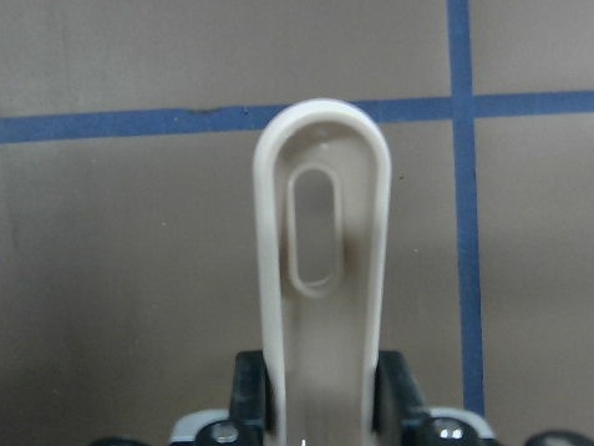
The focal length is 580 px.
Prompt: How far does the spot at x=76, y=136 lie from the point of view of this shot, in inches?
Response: 9.0

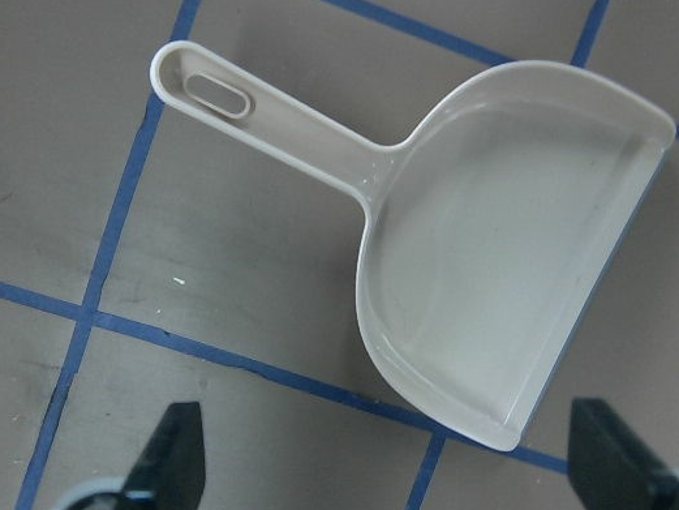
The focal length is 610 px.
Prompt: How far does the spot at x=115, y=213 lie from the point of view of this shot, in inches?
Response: 14.8

